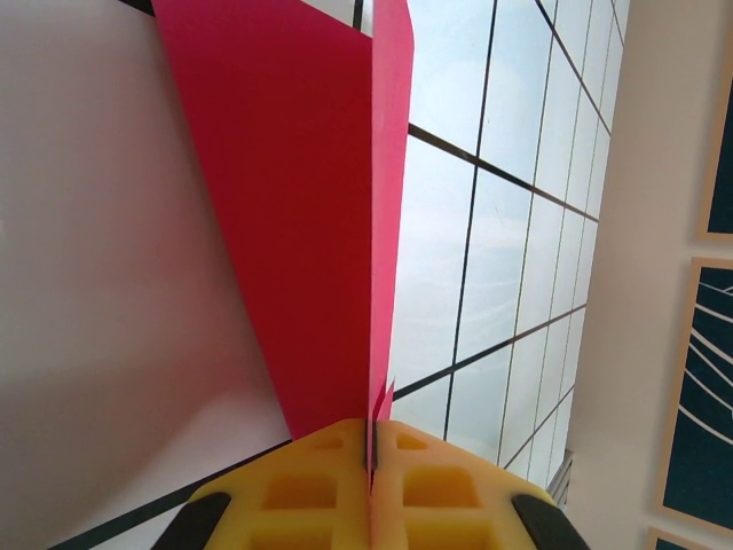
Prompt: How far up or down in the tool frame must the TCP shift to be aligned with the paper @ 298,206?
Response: Up: 4.2 cm.

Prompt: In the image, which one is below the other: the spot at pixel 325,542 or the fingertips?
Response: The spot at pixel 325,542.

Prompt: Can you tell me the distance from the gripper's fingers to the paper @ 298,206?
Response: 5.3 cm.

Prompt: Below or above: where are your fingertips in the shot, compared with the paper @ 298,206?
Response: Below.

